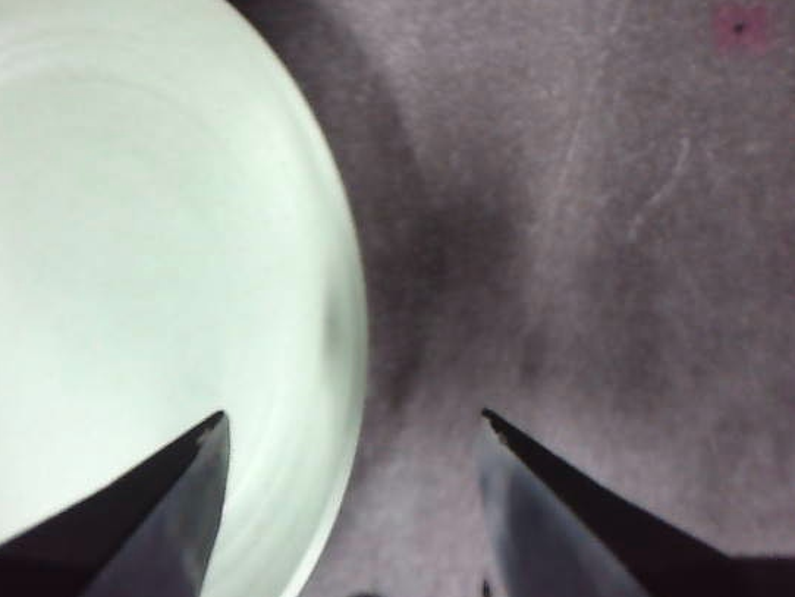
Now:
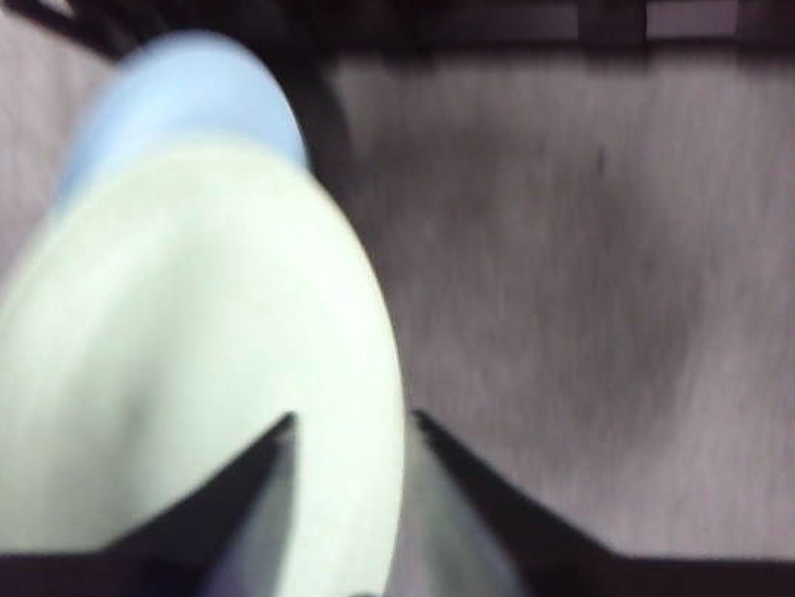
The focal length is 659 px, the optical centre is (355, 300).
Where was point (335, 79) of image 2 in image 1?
out of view
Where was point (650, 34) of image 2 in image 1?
out of view
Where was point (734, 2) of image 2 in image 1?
out of view
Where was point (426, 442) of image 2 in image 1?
on the gripper
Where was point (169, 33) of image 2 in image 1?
out of view
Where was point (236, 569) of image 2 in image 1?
on the gripper
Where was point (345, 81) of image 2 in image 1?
out of view
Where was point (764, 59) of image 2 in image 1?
out of view
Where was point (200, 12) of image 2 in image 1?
out of view
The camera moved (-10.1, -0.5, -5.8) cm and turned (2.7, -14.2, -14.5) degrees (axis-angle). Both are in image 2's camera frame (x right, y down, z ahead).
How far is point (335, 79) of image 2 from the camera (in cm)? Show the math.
Match in image 1: out of view, so can't triangulate
Depth by eye ≈ 33.9 cm
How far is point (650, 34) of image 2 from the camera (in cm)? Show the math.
Match in image 1: out of view, so can't triangulate
Depth by eye ≈ 23.8 cm
